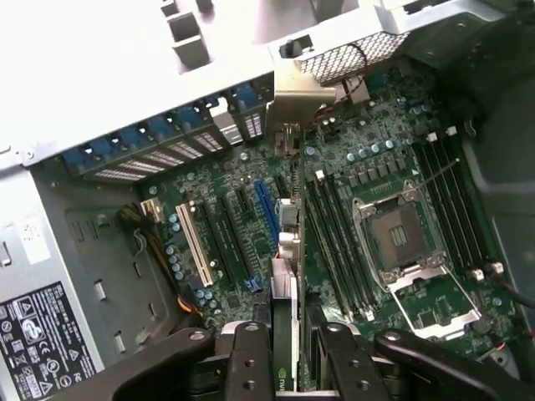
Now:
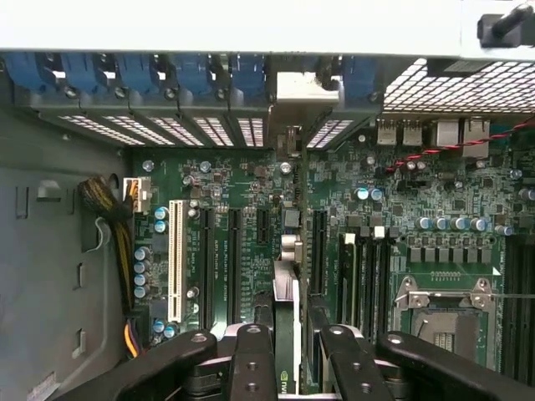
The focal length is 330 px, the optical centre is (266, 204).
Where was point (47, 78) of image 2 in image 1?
[84, 155]
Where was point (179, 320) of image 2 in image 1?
[212, 283]
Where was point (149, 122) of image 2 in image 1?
[144, 159]
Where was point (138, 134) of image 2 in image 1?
[140, 170]
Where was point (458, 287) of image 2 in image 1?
[392, 192]
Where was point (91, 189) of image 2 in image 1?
[125, 212]
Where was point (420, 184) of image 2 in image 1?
[336, 132]
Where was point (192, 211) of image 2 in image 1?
[193, 208]
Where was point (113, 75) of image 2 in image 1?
[117, 140]
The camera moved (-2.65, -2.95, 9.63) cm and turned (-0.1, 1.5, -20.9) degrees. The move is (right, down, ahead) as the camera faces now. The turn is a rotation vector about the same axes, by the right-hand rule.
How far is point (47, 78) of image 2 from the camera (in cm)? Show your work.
Match in image 1: (84, 155)
Lens distortion: small
With the camera's turn undone = (84, 155) rotated by (0.1, -1.5, 20.9) degrees = (103, 90)
Shift in x = 103 - 47 = 56 px
Pixels from centre = 103 - 266 = -163 px
Depth = (focal length * move right - pixels from centre * move ahead) / shift = (330 * (-2.65) - (-163) * 9.63) / 56 = (-874.5 - (-1569.69)) / 56 = 695.19 / 56 = 12.4 cm
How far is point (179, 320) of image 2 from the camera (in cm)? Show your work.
Match in image 1: (212, 283)
Lens distortion: small
With the camera's turn undone = (212, 283) rotated by (0.1, -1.5, 20.9) degrees = (179, 257)
Shift in y = 257 - 320 = -63 px
Pixels from centre = 257 - 204 = 53 px
Depth = (focal length * move down - pixels from centre * move ahead) / shift = (330 * (-2.95) - 53 * 9.63) / (-63) = (-973.5 - 510.39) / (-63) = -1483.89 / (-63) = 23.6 cm
